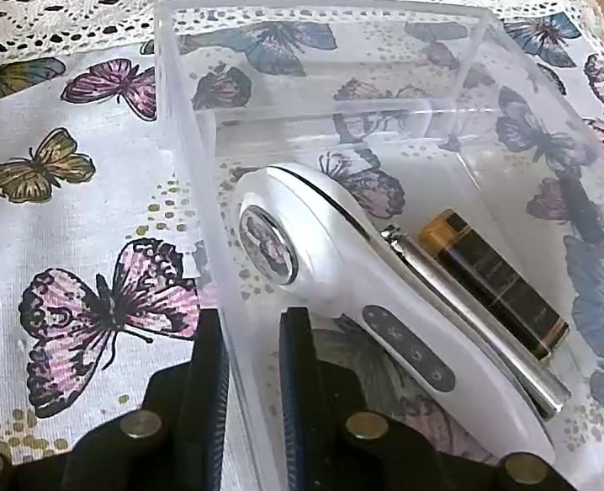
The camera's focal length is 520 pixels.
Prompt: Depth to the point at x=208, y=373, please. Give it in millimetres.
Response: I'd estimate 95 millimetres.

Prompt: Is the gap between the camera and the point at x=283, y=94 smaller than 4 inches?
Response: no

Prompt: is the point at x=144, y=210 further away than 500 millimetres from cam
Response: no

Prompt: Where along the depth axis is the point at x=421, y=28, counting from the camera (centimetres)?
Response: Somewhere near 22.0 centimetres.

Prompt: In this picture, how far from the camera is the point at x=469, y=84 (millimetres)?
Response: Depth: 253 millimetres.

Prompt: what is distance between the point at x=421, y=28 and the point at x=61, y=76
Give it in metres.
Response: approx 0.186 metres

